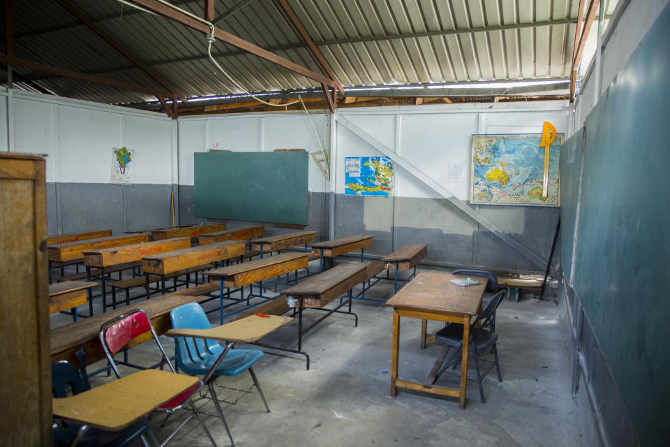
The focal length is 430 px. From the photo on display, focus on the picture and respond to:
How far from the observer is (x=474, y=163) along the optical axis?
23.8ft

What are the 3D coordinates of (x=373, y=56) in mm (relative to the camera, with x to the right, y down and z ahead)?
(684, -2992, 7750)

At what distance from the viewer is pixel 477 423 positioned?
120 inches

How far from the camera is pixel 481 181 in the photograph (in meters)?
7.21

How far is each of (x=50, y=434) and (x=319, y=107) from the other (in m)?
7.96

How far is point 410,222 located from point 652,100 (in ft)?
21.9

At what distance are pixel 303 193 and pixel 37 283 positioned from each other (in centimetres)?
721

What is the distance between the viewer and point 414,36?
23.2 ft

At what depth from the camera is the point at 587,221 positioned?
8.41 feet

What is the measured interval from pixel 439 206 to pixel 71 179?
23.0ft

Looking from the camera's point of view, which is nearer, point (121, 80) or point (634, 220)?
point (634, 220)

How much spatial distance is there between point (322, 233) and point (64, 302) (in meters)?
5.39

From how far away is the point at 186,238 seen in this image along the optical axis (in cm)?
633

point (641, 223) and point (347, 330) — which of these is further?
point (347, 330)

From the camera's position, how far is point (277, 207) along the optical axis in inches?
352

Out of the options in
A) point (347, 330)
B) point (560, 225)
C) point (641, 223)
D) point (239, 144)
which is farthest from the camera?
point (239, 144)

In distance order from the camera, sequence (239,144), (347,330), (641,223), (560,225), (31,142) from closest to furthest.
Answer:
(641,223) → (347,330) → (560,225) → (31,142) → (239,144)

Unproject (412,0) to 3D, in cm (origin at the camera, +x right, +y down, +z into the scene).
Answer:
(117, -339, 655)

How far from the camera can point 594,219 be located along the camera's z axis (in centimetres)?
221

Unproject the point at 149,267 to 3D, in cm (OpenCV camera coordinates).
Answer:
(-204, 49, 474)

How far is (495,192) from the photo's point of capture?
7141mm

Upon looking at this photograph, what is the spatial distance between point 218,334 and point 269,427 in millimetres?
830

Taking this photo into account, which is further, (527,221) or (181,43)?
(181,43)
